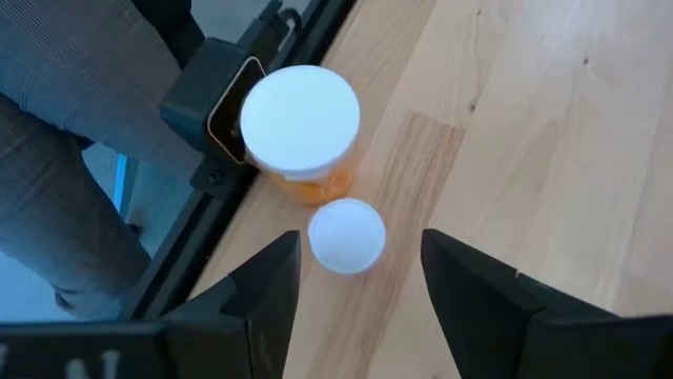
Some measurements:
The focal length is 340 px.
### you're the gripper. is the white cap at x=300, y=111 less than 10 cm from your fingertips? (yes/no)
Yes

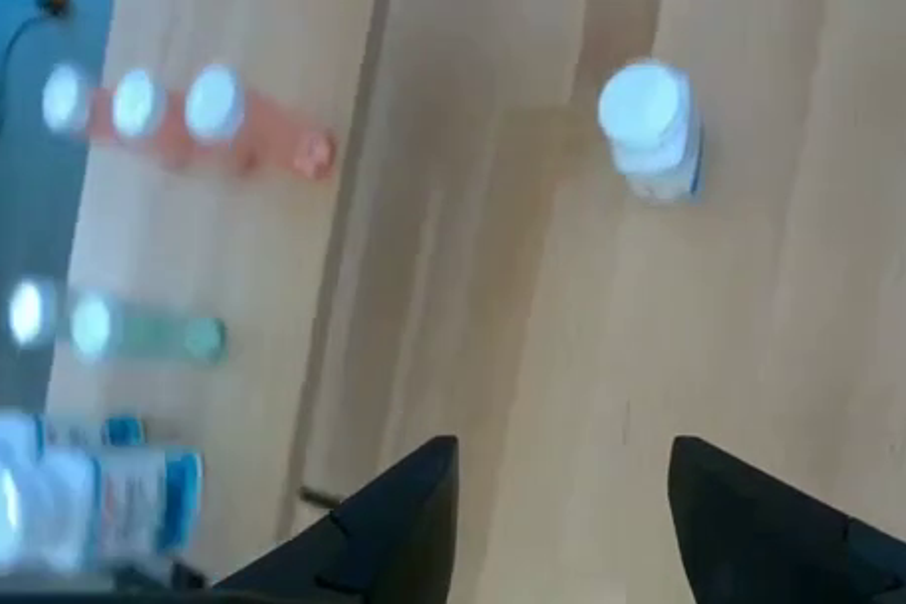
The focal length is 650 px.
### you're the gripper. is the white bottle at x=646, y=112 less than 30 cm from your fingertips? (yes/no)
Yes

